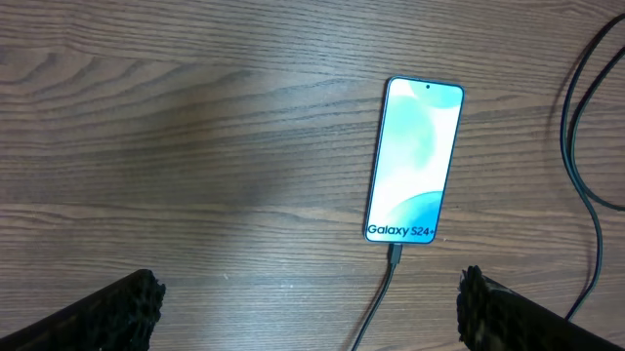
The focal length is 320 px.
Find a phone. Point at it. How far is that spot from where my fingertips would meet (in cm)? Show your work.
Where the fingertips would meet: at (310, 288), depth: about 9.5 cm
Phone: at (413, 160), depth: about 30.0 cm
Ahead = object depth - fingertip depth = 30.0 - 9.5 = 20.5 cm
Right of the fingertips: about 9.5 cm
Down from the fingertips: about -4.9 cm
Straight-line distance = sqrt(ahead^2 + right^2 + down^2) = sqrt(20.5^2 + 9.5^2 + (-4.9)^2) = 23.1 cm
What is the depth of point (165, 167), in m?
0.274
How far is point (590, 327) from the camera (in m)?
0.400
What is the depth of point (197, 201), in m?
0.285
